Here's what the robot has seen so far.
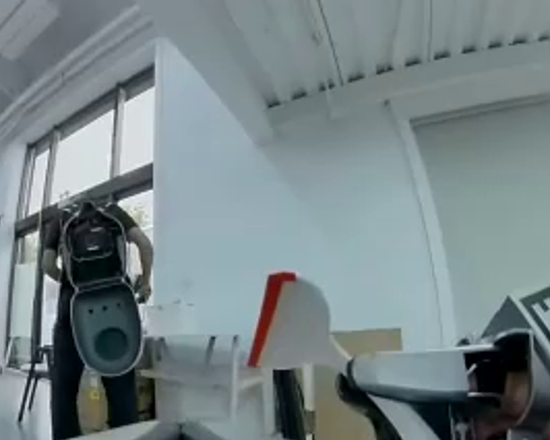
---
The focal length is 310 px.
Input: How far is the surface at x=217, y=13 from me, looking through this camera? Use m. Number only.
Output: 1.74
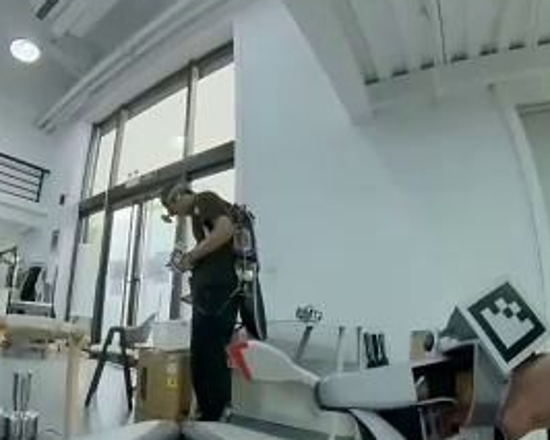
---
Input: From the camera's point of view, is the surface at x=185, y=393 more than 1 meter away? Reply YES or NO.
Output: YES
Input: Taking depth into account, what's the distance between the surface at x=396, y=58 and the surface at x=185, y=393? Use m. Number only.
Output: 2.85
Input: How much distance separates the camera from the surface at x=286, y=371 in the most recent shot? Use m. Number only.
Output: 0.24
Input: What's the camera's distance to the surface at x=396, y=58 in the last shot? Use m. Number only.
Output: 2.33
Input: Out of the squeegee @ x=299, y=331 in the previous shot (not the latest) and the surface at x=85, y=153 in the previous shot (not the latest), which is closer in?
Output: squeegee @ x=299, y=331 in the previous shot (not the latest)
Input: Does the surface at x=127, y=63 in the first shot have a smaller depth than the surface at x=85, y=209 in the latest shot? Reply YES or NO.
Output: YES
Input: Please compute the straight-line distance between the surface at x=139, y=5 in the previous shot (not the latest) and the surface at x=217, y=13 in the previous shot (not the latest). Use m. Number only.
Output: 0.53
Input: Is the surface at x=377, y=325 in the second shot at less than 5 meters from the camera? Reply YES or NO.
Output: YES
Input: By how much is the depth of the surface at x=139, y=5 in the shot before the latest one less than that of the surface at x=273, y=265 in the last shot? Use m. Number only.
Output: 1.26
